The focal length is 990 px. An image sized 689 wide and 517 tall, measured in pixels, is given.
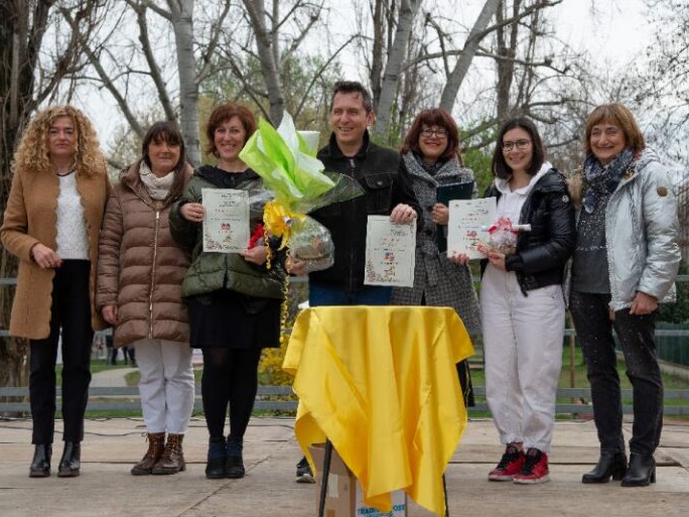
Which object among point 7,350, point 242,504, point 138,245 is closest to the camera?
point 242,504

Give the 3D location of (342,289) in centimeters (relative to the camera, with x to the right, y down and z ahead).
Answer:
(-1, 15, 479)

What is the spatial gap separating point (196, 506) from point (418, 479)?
3.98ft

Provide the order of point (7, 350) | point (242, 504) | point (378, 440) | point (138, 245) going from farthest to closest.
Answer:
point (7, 350)
point (138, 245)
point (242, 504)
point (378, 440)

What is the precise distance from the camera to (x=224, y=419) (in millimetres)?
5190

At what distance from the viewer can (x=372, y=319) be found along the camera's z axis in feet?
12.1

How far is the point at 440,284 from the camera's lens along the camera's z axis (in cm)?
501

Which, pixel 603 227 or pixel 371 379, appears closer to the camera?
pixel 371 379

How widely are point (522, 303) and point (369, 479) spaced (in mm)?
1693

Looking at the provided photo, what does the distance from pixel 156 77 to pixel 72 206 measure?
10.4 metres

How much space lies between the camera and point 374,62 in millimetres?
18502

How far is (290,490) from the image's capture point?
15.7 feet

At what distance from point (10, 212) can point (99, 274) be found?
0.61 metres

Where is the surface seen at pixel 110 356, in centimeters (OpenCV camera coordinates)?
(-781, 326, 3301)

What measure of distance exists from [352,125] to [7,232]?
1951 mm

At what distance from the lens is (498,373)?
16.5 feet

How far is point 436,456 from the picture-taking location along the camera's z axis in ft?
11.9

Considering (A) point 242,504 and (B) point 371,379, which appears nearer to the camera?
(B) point 371,379

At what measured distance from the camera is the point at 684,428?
752 centimetres

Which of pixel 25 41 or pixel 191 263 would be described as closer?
pixel 191 263

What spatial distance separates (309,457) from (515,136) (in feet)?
6.60

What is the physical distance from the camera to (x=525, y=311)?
493cm

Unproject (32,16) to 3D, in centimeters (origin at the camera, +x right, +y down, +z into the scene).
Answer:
(-300, -233, 954)
